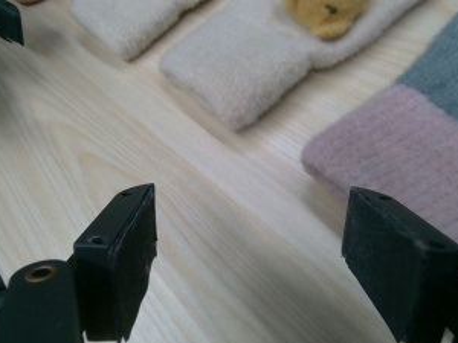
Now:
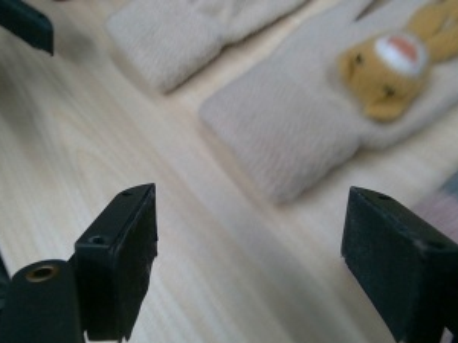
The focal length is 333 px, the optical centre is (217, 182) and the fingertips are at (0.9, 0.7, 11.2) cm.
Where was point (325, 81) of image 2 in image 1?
[274, 16]
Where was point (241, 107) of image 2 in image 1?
[197, 49]
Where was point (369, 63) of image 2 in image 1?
out of view
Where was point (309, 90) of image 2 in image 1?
[259, 26]
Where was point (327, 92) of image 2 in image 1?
[276, 25]
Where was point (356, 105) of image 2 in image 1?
[304, 32]
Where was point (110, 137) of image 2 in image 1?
[80, 106]
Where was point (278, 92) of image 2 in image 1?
[230, 31]
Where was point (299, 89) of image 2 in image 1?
[250, 26]
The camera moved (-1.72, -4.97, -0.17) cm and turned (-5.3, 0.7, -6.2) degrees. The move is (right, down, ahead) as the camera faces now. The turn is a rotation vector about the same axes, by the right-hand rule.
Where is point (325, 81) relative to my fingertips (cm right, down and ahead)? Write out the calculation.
Same point in image 1: (274, 16)
Lens distortion: small
Without the rotation = (274, 16) rotated by (5.3, -0.7, 6.2) degrees = (293, -16)
Disparity in y = -16 − 81 = -97 px
Pixels from centre = -16 − 182 = -198 px
Depth = (focal length × move down − pixels from centre × move ahead) / disparity = (333 × (-4.97) − (-198) × (-0.17)) / (-97) = (-1655.01 − 33.66) / (-97) = -1688.67 / (-97) = 17.4 cm
Right of the camera = (x − centre x) × depth / focal length = (325 − 217) × 17.4 / 333 = 5.6 cm
Down from the camera = (y − centre y) × depth / focal length = (81 − 182) × 17.4 / 333 = -5.3 cm
Offset = (right, down, depth) − fingertips = (5.6, -5.3, 17.4) − (0.9, 0.7, 11.2) = (4.7, -6.0, 6.2) cm
Between the fingers? no
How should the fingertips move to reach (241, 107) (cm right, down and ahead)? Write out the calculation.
Same point in image 1: (197, 49)
Lens distortion: small
Without the rotation = (197, 49) rotated by (5.3, -0.7, 6.2) degrees = (209, 10)
Disparity in y = 10 − 107 = -97 px
Pixels from centre = 10 − 182 = -172 px
Depth = (focal length × move down − pixels from centre × move ahead) / disparity = (333 × (-4.97) − (-172) × (-0.17)) / (-97) = (-1655.01 − 29.24) / (-97) = -1684.25 / (-97) = 17.4 cm
Right of the camera = (x − centre x) × depth / focal length = (241 − 217) × 17.4 / 333 = 1.3 cm
Down from the camera = (y − centre y) × depth / focal length = (107 − 182) × 17.4 / 333 = -3.9 cm
Offset = (right, down, depth) − fingertips = (1.3, -3.9, 17.4) − (0.9, 0.7, 11.2) = (0.4, -4.6, 6.2) cm
Between the fingers? no
